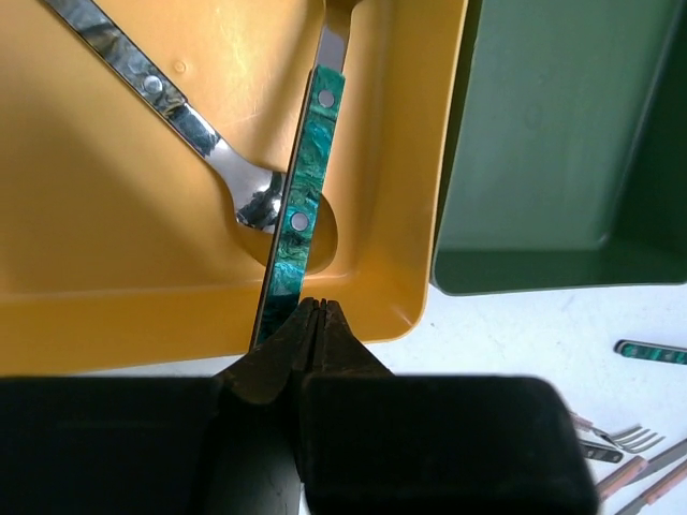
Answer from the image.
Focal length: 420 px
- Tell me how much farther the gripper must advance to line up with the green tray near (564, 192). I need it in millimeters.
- Roughly 115 millimeters ahead of the tips.
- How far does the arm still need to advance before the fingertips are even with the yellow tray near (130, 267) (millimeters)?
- The yellow tray near (130, 267): 31 millimeters.
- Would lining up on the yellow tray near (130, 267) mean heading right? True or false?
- False.
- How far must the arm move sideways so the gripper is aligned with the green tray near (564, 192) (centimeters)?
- Looks like 14.5 centimeters to the right.
